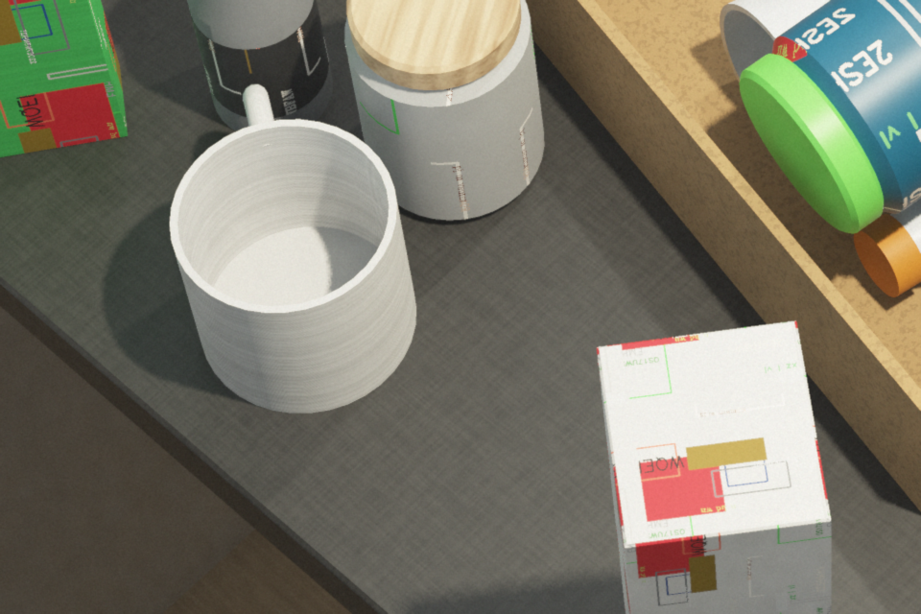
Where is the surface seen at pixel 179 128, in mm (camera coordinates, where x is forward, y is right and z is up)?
(1519, -116, 74)

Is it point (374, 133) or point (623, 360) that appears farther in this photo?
point (374, 133)

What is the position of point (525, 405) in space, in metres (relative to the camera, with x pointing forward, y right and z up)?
(1.438, 0.025, -0.038)

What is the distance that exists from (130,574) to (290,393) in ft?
2.48

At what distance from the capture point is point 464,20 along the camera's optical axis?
140.3 centimetres

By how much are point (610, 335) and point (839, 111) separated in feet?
0.50

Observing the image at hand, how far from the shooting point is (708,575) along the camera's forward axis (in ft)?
3.89

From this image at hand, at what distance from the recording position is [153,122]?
1522 mm

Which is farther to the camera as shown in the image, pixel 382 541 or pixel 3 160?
pixel 3 160

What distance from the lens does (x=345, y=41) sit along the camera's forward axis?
142.7cm

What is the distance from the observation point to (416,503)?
1420mm

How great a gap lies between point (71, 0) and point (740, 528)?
410mm

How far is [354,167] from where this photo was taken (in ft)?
4.70

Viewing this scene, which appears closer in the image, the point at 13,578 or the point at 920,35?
the point at 920,35

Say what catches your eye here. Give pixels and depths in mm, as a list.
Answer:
- mug [290, 248]: 1480 mm

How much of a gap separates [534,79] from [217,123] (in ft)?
0.49

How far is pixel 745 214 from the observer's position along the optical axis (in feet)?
4.58

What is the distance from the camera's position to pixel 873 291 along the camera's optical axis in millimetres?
1447
